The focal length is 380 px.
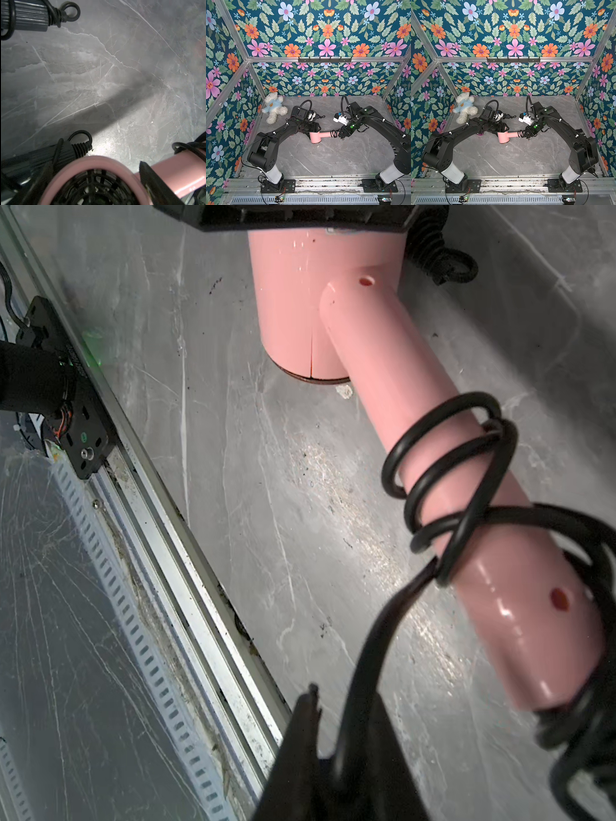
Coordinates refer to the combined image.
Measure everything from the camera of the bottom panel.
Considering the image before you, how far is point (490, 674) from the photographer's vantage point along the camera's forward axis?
0.238 metres

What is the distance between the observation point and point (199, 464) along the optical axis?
352mm

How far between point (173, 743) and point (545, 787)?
329 mm

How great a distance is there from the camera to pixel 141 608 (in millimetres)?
405

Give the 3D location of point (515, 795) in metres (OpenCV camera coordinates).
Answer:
(0.128, 0.162, 0.237)

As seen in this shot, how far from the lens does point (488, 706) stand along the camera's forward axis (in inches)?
9.46

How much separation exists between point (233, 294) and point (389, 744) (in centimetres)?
32.7

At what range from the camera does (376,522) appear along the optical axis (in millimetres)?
267

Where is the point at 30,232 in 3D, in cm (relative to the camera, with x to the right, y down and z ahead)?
(-33.0, -31.2, 46.3)

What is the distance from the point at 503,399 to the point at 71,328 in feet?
1.496

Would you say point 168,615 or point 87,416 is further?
point 87,416

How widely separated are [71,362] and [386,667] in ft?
1.406

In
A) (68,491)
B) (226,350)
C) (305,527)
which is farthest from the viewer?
(68,491)

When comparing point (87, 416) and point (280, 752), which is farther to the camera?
point (87, 416)

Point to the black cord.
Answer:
[470,400]

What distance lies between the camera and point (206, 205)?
119 millimetres

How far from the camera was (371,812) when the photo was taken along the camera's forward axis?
0.224 feet

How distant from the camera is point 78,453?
42.8 cm
